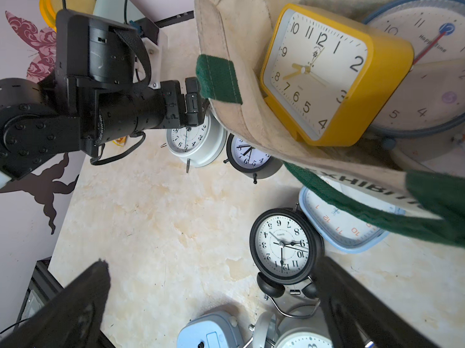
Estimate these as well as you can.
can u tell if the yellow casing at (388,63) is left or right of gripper right
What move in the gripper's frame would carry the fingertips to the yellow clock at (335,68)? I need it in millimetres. 110 millimetres right / 64 millimetres up / 143 millimetres forward
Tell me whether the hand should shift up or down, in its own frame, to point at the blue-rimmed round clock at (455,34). up
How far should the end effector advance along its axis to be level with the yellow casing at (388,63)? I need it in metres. around 0.114 metres
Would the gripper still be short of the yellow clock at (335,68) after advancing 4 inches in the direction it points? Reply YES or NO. YES
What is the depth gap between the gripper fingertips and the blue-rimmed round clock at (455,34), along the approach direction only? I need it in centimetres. around 15.5 centimetres
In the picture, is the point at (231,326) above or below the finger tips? below
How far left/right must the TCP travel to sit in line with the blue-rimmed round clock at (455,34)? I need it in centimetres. 21.9 centimetres right
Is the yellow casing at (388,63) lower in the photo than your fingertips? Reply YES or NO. NO
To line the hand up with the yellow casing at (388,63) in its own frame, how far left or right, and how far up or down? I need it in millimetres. 135 millimetres right / 71 millimetres up
